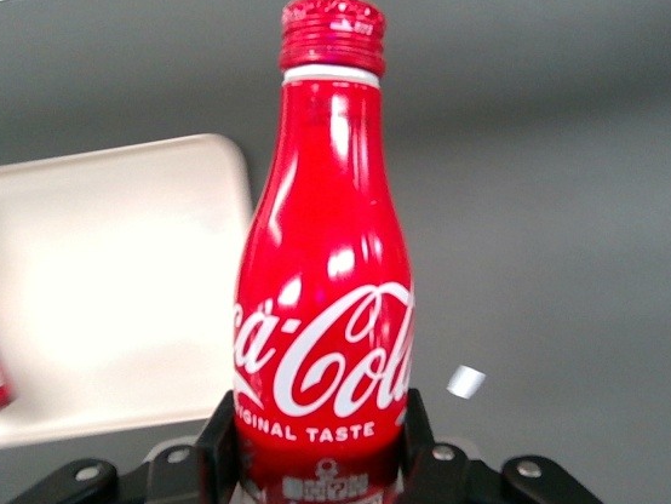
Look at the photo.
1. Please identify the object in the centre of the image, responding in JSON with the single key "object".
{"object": "red Coca-Cola bottle"}
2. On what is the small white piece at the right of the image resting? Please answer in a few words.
On the grey surface
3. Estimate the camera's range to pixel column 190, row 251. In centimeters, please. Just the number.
44.7
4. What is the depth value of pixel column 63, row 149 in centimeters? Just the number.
44.8
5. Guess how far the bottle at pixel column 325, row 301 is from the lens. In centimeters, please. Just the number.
10.4
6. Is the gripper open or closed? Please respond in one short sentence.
The gripper is closed around an object.
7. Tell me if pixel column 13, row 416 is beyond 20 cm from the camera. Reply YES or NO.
YES
